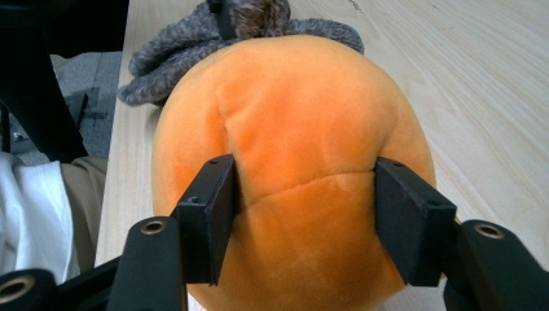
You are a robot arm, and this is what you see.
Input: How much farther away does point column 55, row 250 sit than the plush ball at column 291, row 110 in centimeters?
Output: 15 centimetres
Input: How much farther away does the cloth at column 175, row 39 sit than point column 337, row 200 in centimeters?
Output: 8 centimetres
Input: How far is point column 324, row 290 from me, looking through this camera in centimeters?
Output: 8 centimetres
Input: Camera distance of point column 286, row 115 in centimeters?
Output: 9 centimetres
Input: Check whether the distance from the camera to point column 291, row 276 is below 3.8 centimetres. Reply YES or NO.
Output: NO
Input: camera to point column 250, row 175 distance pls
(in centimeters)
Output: 9 centimetres
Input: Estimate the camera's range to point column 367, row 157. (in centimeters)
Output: 9 centimetres
